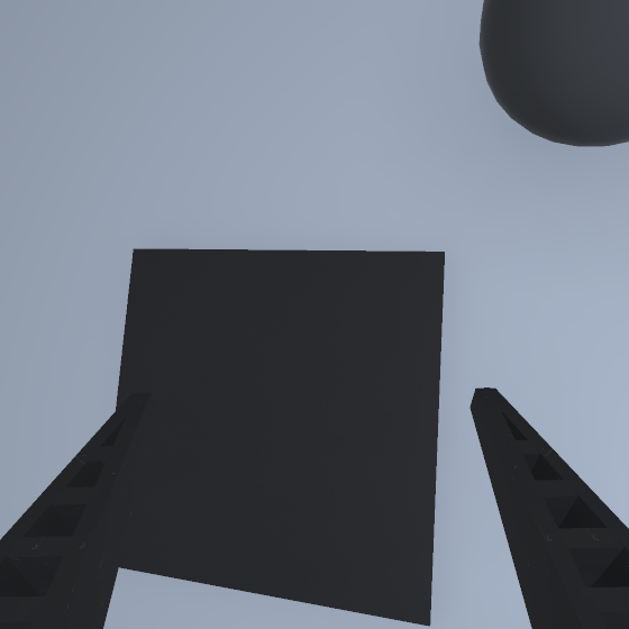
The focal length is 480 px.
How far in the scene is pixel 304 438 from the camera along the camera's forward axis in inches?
5.34

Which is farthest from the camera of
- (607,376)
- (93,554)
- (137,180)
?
(137,180)

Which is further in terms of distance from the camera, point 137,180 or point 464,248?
point 137,180

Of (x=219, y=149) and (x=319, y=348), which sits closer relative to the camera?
(x=319, y=348)

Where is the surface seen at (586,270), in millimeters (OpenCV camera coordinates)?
(74, -12, 129)

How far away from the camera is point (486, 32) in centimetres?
10.9

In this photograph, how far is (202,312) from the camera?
0.484ft

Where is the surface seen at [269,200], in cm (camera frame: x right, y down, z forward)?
(-1.5, -3.6, 15.3)

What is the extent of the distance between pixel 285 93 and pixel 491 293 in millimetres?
91

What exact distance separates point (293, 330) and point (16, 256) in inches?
4.33

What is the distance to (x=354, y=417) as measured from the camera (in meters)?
0.13

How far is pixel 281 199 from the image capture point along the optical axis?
0.15 meters

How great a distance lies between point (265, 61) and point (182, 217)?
0.06 metres

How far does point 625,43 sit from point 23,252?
185 millimetres

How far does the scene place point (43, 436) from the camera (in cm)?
16.1

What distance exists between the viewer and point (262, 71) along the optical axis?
0.521 feet

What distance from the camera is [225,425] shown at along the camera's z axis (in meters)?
0.14

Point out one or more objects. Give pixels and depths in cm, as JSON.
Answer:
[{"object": "ball", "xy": [559, 66], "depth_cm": 9.6}, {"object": "tile", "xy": [289, 422], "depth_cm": 13.7}]
